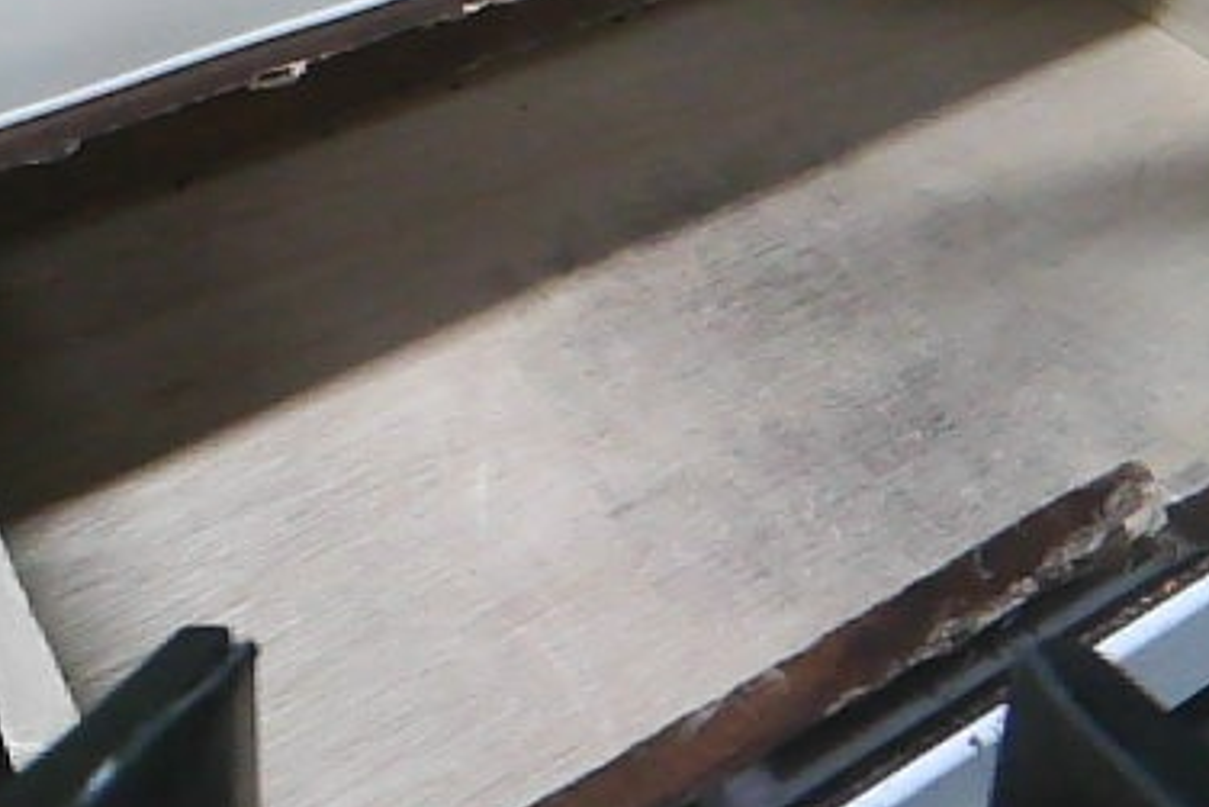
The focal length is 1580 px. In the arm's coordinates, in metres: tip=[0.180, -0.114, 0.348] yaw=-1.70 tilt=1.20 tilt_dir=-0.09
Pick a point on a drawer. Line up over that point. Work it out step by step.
Drawer: at (998, 229)
Where the gripper would land: below the picture
Error right in the picture: about 0.076 m
Error up in the picture: about 0.212 m
Picture right, in the arm's axes = (cos(yaw), sin(yaw)) = (cos(-1.70), sin(-1.70)) = (-0.129, -0.992)
Picture up, in the arm's axes = (-sin(yaw), cos(yaw)) = (0.992, -0.129)
Move = error right * picture right + error up * picture up = 0.076 * (-0.129, -0.992) + 0.212 * (0.992, -0.129) = (0.200, -0.103) m
Target = tip + move = (0.180, -0.114) + (0.200, -0.103) = (0.380, -0.217) m
Length of the move = sqrt(0.200^2 + (-0.103)^2) = 0.225 m
Lined up before the move (within 0.02 m)? 0.225 >= 0.02, so no
